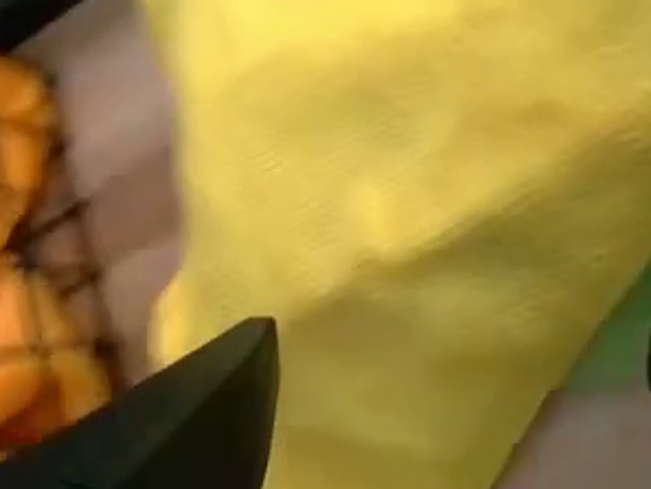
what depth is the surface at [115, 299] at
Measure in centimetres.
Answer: 26.7 cm
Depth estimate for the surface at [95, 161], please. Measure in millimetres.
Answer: 272 mm
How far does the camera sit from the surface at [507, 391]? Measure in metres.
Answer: 0.157 m
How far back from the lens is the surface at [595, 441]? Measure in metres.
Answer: 0.183 m
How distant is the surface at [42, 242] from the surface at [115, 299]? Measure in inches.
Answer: 1.5 in
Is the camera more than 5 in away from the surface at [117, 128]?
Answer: yes
